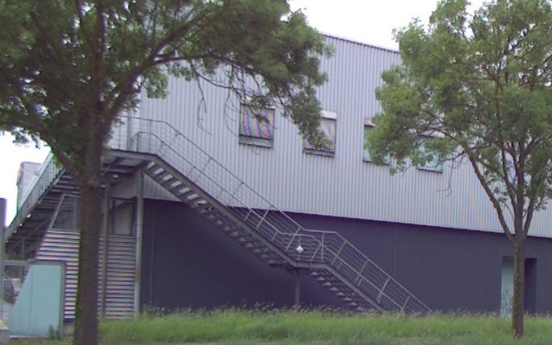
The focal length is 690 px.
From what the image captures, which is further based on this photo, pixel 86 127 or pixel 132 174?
pixel 132 174

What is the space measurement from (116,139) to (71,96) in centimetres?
972

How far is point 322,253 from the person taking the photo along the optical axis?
27.6 m

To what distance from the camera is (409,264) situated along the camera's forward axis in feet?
95.5

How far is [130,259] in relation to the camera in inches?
1001

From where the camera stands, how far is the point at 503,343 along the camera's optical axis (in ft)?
43.7

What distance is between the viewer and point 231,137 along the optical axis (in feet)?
86.8

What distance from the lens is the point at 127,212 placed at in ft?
84.0

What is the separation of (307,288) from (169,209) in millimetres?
6096

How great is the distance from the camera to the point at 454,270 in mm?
29946

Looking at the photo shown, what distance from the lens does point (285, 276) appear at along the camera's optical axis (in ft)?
88.3

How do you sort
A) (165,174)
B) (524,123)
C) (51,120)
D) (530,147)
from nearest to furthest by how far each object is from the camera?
(51,120) < (524,123) < (530,147) < (165,174)

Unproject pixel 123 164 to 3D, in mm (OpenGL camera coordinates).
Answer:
(-5113, 184, -24762)

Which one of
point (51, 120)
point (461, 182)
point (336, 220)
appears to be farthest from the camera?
point (461, 182)

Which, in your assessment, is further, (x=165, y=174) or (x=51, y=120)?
(x=165, y=174)

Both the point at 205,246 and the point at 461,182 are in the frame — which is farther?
the point at 461,182

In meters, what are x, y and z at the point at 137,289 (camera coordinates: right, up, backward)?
(-4.50, -3.71, -23.17)

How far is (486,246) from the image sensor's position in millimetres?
30839

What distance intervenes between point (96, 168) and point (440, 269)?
20180 mm

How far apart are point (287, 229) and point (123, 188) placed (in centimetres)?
623

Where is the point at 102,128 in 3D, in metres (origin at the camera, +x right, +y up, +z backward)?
(-3.03, 0.70, -13.04)

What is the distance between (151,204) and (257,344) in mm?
13601

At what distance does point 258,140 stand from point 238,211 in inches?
107
